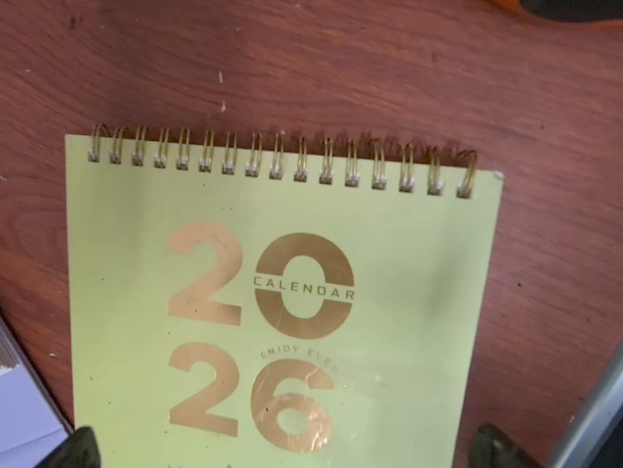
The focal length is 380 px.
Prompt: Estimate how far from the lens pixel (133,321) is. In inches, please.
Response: 5.7 inches

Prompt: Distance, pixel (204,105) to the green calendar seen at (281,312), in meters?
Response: 0.076 meters

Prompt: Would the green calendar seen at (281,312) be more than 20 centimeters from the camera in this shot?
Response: no

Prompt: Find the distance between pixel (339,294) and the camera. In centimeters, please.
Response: 13.2 centimeters

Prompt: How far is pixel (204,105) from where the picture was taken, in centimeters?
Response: 13.6 centimeters

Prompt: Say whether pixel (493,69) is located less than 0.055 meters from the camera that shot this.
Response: no

